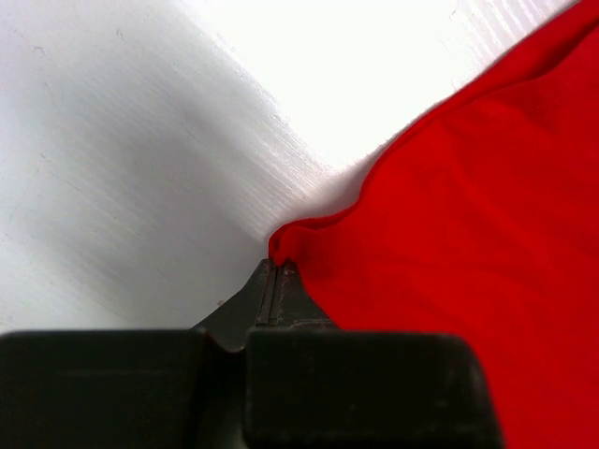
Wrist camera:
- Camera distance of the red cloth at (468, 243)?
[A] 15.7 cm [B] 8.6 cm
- [A] 15.7 cm
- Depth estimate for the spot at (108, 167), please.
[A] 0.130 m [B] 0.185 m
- [A] 0.130 m
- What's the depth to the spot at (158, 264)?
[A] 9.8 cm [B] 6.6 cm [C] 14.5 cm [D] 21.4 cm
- [C] 14.5 cm
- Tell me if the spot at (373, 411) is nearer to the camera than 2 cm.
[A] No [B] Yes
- [A] No
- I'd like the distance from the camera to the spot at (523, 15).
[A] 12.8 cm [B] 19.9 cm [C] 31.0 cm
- [A] 12.8 cm
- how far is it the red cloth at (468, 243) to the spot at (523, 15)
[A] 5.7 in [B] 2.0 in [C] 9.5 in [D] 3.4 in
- [D] 3.4 in
